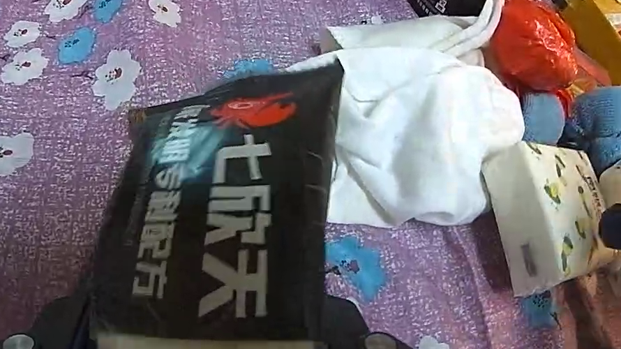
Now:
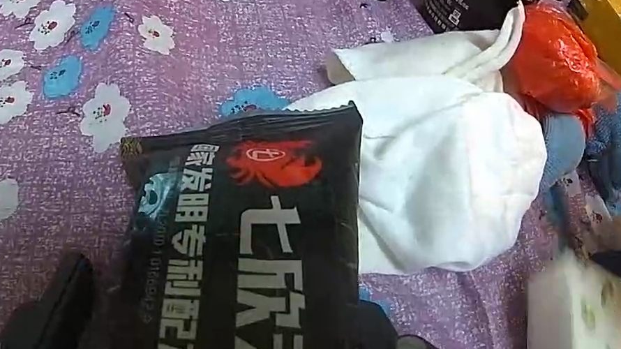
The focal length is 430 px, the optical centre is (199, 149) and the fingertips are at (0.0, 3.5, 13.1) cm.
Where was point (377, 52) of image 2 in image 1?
[366, 30]
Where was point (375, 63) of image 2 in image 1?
[364, 39]
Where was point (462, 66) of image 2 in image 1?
[444, 42]
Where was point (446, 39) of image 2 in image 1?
[430, 20]
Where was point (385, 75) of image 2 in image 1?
[371, 46]
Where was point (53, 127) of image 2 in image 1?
[67, 88]
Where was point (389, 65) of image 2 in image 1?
[376, 40]
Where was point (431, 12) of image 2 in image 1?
[419, 1]
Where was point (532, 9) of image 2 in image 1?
out of view
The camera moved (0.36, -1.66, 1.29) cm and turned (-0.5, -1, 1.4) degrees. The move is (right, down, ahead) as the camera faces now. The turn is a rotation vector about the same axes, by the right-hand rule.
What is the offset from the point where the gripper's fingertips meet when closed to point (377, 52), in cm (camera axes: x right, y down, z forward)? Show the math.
Same point in image 1: (366, 30)
Lens distortion: too large to triangulate
Depth ≈ 15.7 cm
Right of the camera ≈ 7.0 cm
Down from the camera ≈ -3.9 cm
Offset = (right, down, depth) - fingertips = (7.0, -3.9, 15.7) - (0.0, 3.5, 13.1) = (7.0, -7.4, 2.6) cm
Between the fingers? no
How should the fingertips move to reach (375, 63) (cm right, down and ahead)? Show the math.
Same point in image 1: (364, 39)
Lens distortion: too large to triangulate
Depth ≈ 15.2 cm
Right of the camera ≈ 6.7 cm
Down from the camera ≈ -3.3 cm
Offset = (right, down, depth) - fingertips = (6.7, -3.3, 15.2) - (0.0, 3.5, 13.1) = (6.7, -6.8, 2.1) cm
Between the fingers? no
